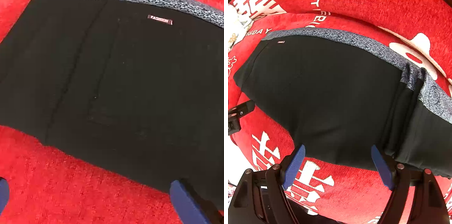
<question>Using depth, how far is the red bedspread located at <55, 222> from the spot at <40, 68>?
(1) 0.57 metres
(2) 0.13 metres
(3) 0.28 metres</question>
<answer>2</answer>
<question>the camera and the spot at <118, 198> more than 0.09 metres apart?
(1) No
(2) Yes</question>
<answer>2</answer>
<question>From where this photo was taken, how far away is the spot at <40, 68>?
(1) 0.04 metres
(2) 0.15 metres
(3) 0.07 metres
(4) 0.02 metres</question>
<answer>2</answer>
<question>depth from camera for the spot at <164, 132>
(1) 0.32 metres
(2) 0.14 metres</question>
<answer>2</answer>
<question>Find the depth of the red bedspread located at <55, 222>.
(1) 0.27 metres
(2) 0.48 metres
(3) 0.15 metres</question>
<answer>3</answer>
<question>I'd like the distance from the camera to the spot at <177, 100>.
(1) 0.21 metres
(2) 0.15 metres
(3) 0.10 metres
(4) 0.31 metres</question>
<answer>2</answer>
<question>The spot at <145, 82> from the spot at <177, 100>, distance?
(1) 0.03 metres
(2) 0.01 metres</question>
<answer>1</answer>
